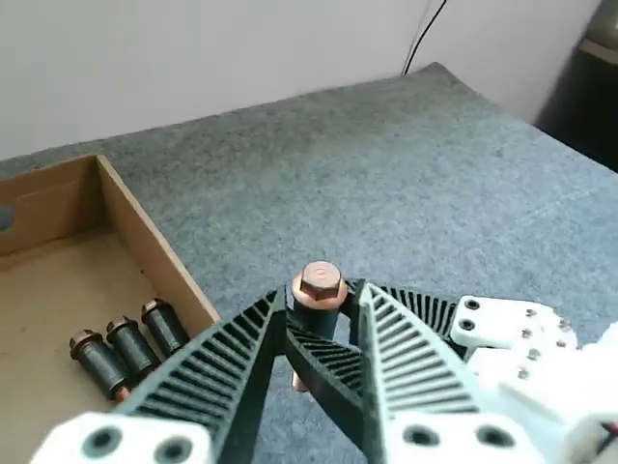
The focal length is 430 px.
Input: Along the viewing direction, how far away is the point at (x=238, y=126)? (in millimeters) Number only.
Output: 483
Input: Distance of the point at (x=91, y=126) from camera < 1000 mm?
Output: Yes
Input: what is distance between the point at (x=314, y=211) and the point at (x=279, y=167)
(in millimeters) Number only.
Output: 68
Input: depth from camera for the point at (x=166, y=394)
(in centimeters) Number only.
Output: 8.5
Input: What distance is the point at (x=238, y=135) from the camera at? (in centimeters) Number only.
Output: 46.9
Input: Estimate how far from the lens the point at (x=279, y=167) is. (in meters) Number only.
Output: 0.444
